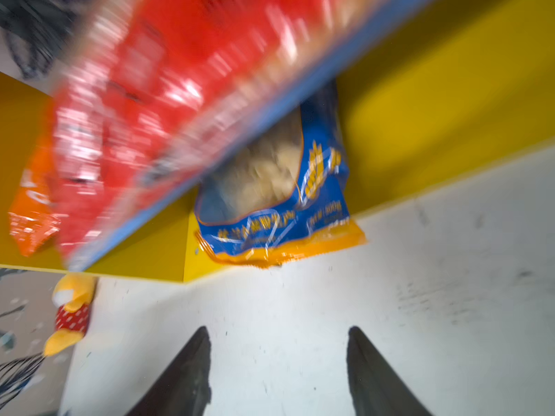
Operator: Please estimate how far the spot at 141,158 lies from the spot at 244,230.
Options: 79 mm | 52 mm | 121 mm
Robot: 121 mm
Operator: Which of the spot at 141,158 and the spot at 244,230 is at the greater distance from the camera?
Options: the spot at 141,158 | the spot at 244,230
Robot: the spot at 244,230
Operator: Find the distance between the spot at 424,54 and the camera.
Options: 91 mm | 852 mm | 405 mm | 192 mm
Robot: 192 mm
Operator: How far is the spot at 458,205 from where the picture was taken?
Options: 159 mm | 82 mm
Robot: 159 mm
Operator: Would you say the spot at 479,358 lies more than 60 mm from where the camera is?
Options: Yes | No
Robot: Yes
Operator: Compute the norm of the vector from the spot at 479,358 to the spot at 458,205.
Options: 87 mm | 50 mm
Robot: 87 mm
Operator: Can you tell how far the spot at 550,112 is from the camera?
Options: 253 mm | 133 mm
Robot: 133 mm
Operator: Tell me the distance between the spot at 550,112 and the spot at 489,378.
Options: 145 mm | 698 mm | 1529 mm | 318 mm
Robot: 145 mm
